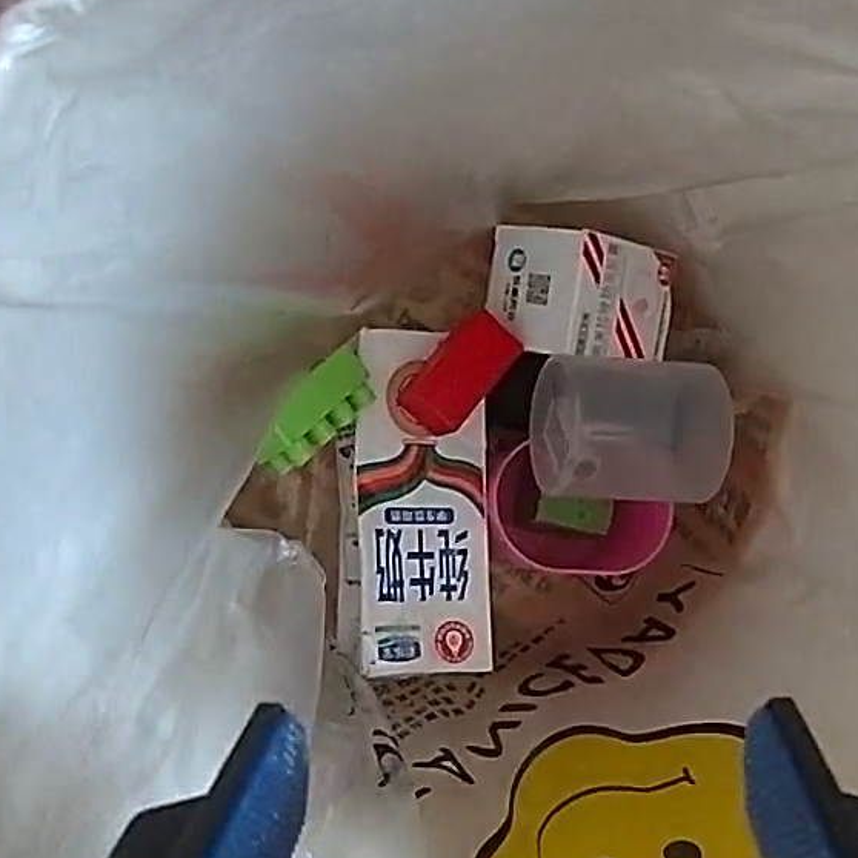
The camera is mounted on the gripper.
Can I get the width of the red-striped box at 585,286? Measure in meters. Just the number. 0.043
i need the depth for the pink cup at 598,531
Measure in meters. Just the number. 0.346
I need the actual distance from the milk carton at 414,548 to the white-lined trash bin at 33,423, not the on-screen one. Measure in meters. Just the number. 0.211
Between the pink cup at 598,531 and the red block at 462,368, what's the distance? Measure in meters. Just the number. 0.080
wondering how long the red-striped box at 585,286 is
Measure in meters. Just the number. 0.064
